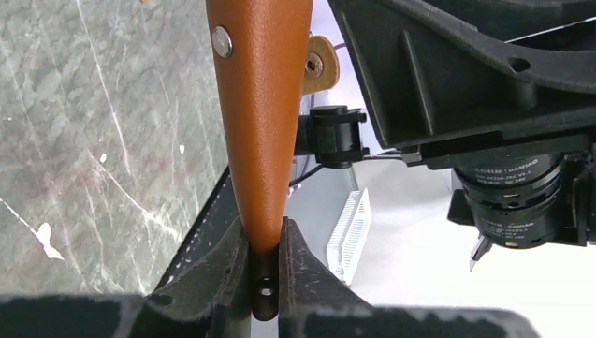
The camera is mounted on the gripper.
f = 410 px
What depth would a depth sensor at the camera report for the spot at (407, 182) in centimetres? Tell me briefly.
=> The depth at the spot at (407, 182) is 129.7 cm.
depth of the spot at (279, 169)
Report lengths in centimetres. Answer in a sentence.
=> Looking through the camera, the spot at (279, 169) is about 10.6 cm away.
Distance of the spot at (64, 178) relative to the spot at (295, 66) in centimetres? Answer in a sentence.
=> Measured in 3D, the distance from the spot at (295, 66) to the spot at (64, 178) is 28.2 cm.
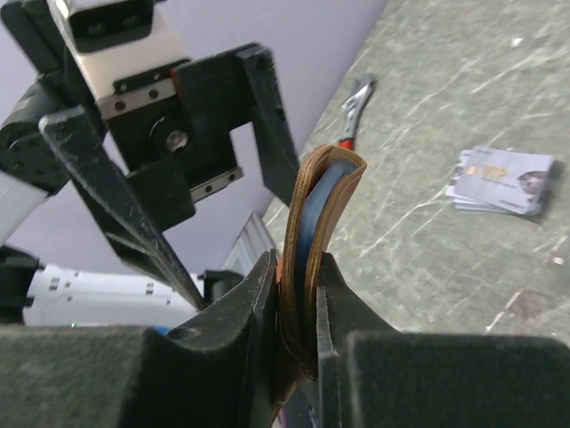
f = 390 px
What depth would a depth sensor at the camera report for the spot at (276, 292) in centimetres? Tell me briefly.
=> The depth at the spot at (276, 292) is 11.4 cm.
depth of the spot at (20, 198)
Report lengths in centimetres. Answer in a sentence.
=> Looking through the camera, the spot at (20, 198) is about 34.0 cm away.
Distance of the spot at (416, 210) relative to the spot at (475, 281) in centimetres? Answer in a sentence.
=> Measured in 3D, the distance from the spot at (475, 281) to the spot at (416, 210) is 11.9 cm.
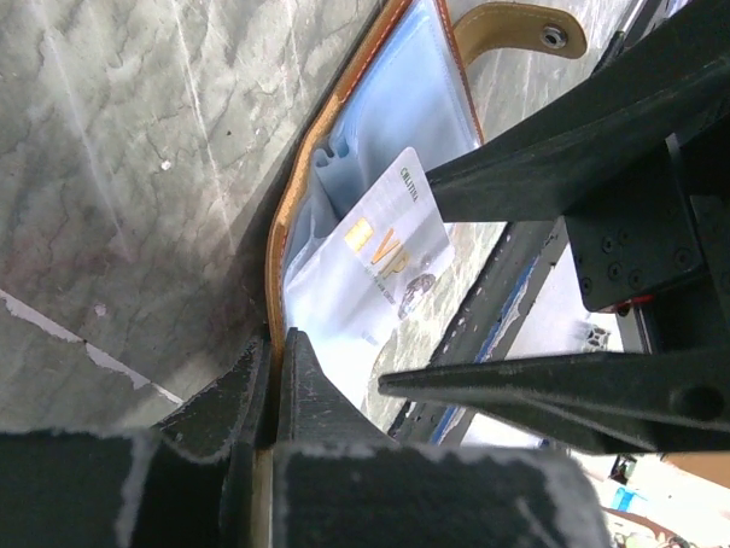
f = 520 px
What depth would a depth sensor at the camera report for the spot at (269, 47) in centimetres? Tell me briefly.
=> The depth at the spot at (269, 47) is 13.0 cm.
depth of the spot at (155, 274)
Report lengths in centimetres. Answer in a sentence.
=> Looking through the camera, the spot at (155, 274) is about 12.2 cm away.
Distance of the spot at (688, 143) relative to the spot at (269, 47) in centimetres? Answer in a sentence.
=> Measured in 3D, the distance from the spot at (269, 47) to the spot at (688, 143) is 12.5 cm.
